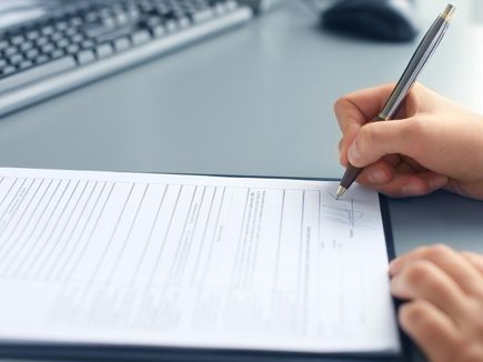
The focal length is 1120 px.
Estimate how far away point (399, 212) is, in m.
0.645
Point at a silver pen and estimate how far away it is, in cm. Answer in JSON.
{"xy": [405, 82], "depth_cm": 65.7}
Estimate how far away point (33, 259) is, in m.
0.578
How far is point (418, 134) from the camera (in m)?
0.633
